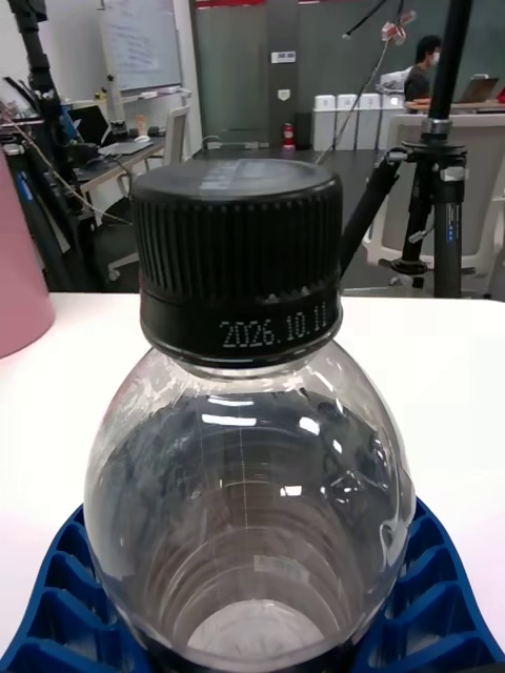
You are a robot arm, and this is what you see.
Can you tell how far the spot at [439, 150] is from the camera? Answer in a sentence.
The spot at [439, 150] sits about 24.1 inches away.
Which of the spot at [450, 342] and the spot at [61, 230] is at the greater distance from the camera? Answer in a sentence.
The spot at [61, 230] is farther.
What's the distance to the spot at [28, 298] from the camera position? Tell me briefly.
Estimated at 16.7 inches.
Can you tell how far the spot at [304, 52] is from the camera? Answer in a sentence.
It's about 221.6 inches away.
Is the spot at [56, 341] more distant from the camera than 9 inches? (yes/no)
Yes.
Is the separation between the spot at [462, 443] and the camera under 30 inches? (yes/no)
Yes.
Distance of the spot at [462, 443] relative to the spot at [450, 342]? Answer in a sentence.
That's roughly 5.4 inches.
